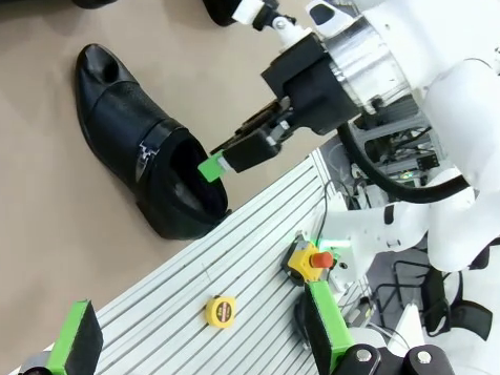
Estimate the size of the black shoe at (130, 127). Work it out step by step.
Physical span: about 26.4 cm
Endpoints: (76, 59), (210, 229)
Apparent span = sqrt((210 - 76)^2 + (229 - 59)^2) = 216 px
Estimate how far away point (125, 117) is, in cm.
42.4
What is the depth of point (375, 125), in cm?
263.0
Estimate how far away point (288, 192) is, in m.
0.904
